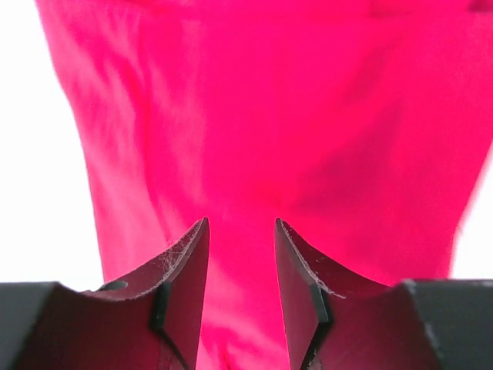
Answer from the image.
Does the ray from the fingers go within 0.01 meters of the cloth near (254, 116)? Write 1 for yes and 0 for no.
0
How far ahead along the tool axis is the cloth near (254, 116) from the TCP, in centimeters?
about 6 centimeters
